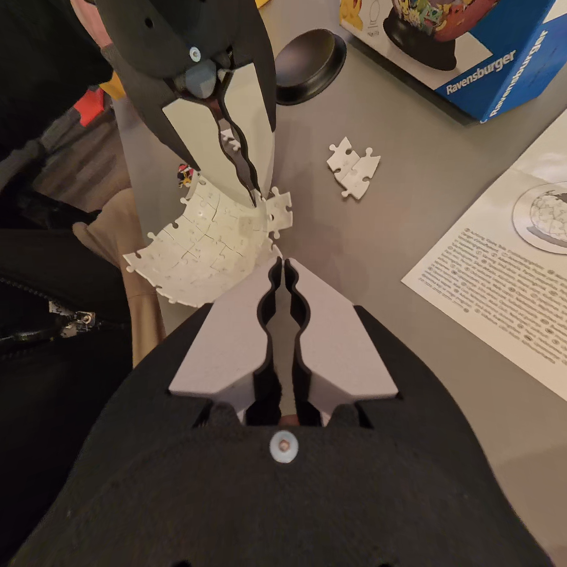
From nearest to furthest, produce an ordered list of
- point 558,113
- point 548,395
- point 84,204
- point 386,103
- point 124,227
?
point 548,395 < point 558,113 < point 386,103 < point 124,227 < point 84,204

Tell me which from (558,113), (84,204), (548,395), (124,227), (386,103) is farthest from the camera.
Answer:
(84,204)

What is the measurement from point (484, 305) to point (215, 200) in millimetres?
226

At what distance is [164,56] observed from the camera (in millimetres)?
130

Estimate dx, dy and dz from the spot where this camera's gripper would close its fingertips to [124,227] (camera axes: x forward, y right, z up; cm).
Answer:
(19.1, -23.0, 6.6)

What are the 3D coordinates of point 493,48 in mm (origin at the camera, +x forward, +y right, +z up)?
(140, 123, 138)

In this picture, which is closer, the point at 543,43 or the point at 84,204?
the point at 543,43

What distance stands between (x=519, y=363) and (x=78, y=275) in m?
0.39

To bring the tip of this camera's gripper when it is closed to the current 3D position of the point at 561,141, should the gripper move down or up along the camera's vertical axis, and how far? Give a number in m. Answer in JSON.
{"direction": "up", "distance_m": 0.077}

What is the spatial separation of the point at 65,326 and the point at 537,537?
1.142ft

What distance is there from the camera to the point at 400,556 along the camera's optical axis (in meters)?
0.04

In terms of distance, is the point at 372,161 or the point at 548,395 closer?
the point at 548,395

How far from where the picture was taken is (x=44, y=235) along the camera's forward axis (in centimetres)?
27.8

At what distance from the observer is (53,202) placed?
67.0 centimetres

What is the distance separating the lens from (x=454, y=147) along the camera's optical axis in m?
0.18

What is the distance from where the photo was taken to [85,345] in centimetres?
22.8

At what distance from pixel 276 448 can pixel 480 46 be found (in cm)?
23.6

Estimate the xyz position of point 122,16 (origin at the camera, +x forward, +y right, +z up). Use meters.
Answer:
(0.117, -0.079, 0.131)

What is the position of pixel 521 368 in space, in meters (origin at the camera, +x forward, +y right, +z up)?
(0.136, 0.136, -0.049)

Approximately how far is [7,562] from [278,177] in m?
0.37

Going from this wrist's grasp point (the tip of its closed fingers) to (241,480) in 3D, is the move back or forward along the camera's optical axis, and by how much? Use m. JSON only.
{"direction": "back", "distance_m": 0.108}

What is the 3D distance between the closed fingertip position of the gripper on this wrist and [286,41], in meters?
0.31

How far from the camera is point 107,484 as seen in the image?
0.144ft

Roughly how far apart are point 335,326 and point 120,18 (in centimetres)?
17.9

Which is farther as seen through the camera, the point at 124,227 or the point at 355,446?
the point at 124,227

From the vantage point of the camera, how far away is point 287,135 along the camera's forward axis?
0.832 feet

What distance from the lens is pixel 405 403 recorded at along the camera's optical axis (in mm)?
62
